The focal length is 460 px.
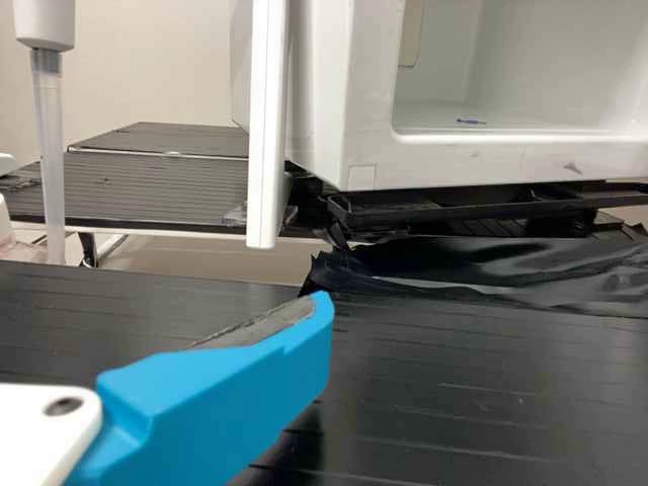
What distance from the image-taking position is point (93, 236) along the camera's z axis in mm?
334

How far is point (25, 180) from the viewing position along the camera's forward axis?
1.391 ft

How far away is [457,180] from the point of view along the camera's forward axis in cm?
26.8

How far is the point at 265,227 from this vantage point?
0.270 metres

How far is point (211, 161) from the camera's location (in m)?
0.528

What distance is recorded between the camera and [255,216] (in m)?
0.272

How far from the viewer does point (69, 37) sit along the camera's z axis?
0.272 metres
